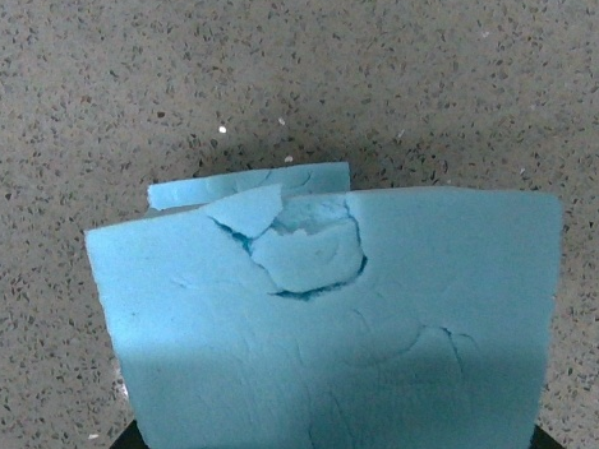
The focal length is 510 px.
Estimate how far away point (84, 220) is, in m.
0.204
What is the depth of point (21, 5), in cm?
19.9
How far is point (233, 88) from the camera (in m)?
0.201
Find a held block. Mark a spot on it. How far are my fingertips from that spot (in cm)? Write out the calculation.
Where the fingertips would meet: pixel (324, 376), depth ~ 10.2 cm
Held block: pixel (330, 379), depth ~ 6.7 cm
Ahead = object depth - fingertip depth = 6.7 - 10.2 = -3.5 cm
Right of the fingertips ~ -0.3 cm
Down from the fingertips ~ -0.6 cm
Straight-line distance = sqrt(ahead**2 + right**2 + down**2) = sqrt((-3.5)**2 + (-0.3)**2 + (-0.6)**2) = 3.6 cm
